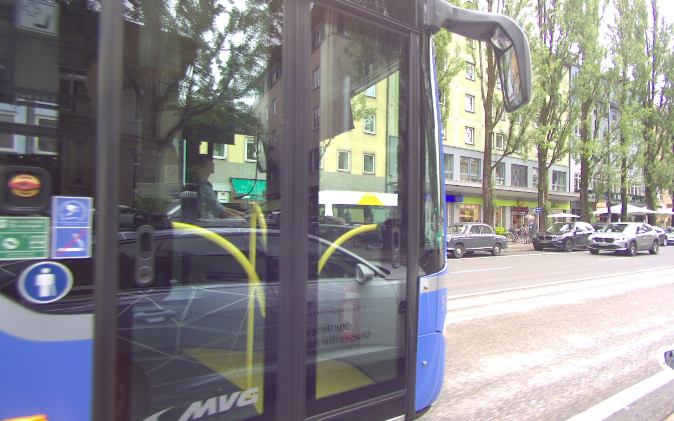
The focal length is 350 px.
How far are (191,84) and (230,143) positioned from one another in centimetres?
27

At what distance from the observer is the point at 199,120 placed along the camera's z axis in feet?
4.59

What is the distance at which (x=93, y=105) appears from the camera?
1156 mm

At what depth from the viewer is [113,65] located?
124 cm

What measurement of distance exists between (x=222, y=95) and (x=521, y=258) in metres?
15.0

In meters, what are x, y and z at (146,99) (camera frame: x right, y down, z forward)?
(-0.70, -0.40, 1.25)

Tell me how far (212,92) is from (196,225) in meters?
0.50

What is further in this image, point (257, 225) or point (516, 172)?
point (516, 172)

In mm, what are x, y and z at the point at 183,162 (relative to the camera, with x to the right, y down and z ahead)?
(-578, -180, 1275)

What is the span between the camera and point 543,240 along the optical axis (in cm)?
1976

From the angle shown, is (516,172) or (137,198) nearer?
(137,198)

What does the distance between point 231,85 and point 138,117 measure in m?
0.36

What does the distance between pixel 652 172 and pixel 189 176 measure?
50375 millimetres

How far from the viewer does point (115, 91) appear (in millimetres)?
1159

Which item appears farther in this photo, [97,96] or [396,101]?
[396,101]

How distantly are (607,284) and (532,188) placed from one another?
29557 millimetres

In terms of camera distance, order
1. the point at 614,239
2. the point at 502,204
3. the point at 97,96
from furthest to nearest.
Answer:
the point at 502,204, the point at 614,239, the point at 97,96

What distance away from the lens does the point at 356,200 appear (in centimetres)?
164

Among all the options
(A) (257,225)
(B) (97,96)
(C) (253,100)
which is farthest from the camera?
(A) (257,225)

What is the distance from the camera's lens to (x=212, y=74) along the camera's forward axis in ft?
4.46

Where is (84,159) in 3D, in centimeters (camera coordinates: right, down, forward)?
(-83, -17, 112)

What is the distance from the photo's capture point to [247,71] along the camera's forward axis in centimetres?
147

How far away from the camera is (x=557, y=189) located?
35.8 m
